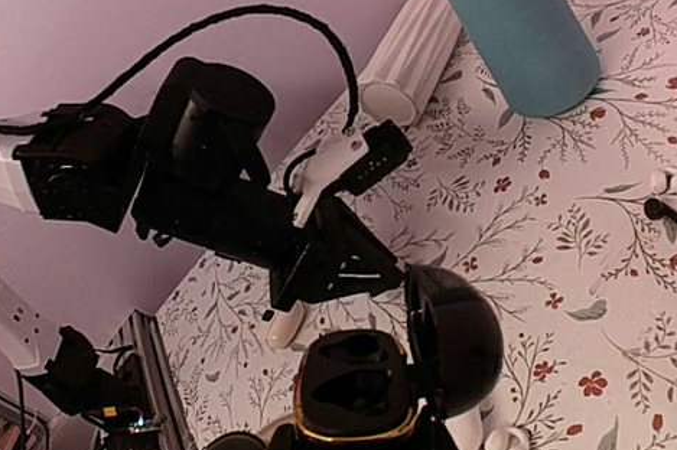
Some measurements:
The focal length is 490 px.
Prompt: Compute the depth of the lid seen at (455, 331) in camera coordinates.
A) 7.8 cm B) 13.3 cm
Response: A)

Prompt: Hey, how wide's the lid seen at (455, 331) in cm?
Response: 1.6 cm

